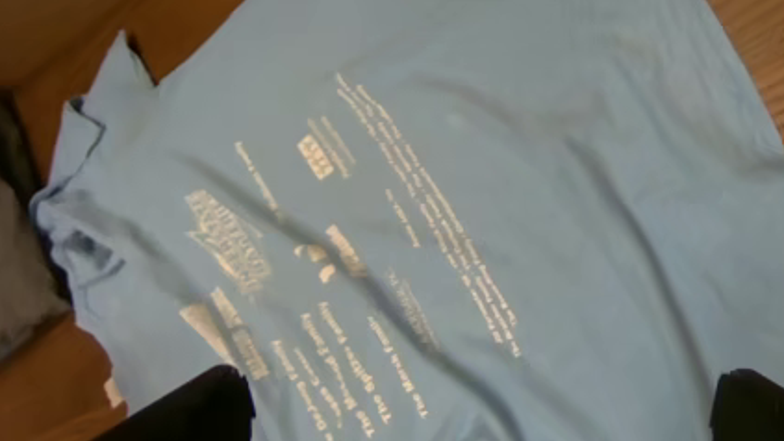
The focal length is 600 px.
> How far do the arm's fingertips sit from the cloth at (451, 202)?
0.364m
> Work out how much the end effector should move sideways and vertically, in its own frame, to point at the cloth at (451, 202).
0.024m to the left, 0.135m down
